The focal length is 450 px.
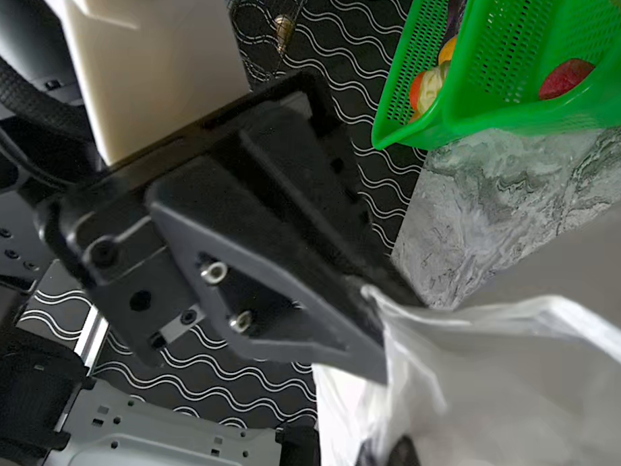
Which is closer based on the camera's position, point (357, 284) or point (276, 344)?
point (357, 284)

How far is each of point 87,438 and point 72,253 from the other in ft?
1.158

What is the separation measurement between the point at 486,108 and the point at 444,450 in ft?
1.509

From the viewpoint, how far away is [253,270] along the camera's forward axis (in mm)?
122

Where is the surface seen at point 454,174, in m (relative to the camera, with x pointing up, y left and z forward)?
(0.080, -0.209, 0.625)

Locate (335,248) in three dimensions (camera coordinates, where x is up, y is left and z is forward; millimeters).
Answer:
(-4, -7, 121)

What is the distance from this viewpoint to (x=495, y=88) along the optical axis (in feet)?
1.605

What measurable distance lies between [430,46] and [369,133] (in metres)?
0.180

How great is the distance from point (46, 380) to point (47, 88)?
0.303 metres

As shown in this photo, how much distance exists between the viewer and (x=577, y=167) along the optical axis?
1.272ft

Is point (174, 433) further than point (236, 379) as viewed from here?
No

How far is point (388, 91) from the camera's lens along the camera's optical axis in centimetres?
74.8

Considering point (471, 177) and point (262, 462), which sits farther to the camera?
point (471, 177)

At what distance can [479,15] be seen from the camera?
1.591 feet

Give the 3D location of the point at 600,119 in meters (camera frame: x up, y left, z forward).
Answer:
(0.085, -0.231, 0.323)

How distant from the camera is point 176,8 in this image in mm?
117

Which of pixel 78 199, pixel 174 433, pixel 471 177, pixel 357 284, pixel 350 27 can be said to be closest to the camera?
pixel 357 284

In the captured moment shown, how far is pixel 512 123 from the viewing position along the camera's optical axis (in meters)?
0.357

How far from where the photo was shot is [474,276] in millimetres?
502

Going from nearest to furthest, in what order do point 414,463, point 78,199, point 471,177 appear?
point 414,463 → point 78,199 → point 471,177

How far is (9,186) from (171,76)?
0.464 feet

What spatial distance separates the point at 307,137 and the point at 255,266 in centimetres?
4.5

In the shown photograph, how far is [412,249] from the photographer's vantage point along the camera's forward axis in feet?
2.248
